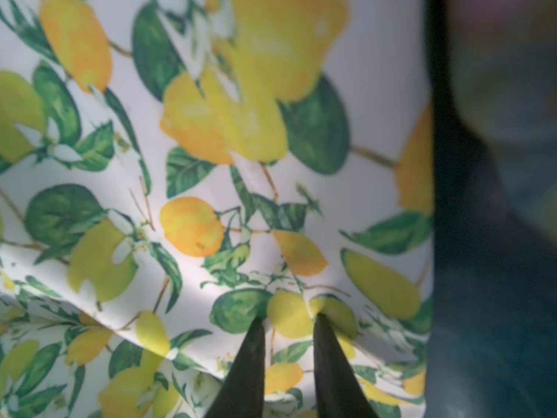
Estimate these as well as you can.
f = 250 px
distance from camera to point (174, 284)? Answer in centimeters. 10.2 centimeters
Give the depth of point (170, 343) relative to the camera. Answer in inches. 4.4 inches
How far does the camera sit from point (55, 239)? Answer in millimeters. 102 millimeters
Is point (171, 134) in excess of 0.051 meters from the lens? yes
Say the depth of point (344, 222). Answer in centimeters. 6.3 centimeters
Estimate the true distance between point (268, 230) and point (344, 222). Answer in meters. 0.023 meters
